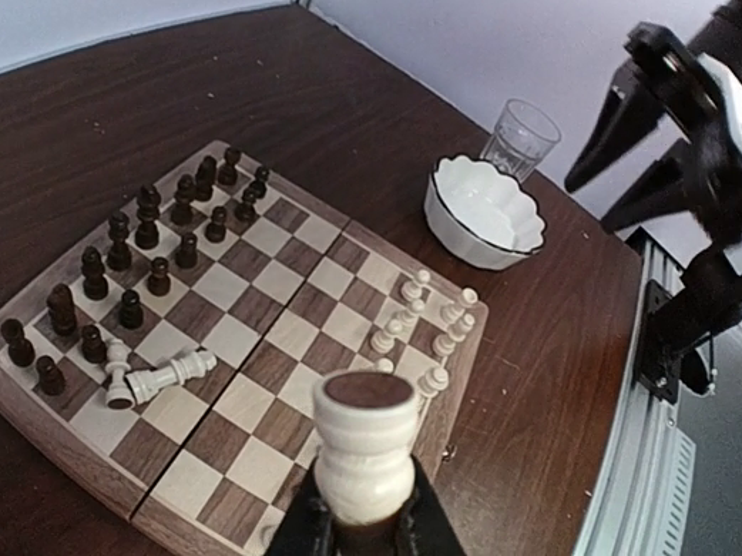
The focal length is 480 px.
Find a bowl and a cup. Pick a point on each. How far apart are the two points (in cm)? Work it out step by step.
Bowl: pixel (482, 217), depth ≈ 52.1 cm
Cup: pixel (526, 134), depth ≈ 54.6 cm
Gap in the image plane ≈ 11.9 cm
Depth gap = 54.6 - 52.1 = 2.5 cm
Straight-line distance = √(gap in the image plane² + depth gap²) = √(11.9² + 2.5²) = 12.2 cm
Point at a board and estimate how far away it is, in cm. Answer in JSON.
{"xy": [202, 464], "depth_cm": 23.4}
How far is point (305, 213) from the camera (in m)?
0.396
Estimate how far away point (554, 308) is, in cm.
47.4
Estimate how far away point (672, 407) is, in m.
0.435
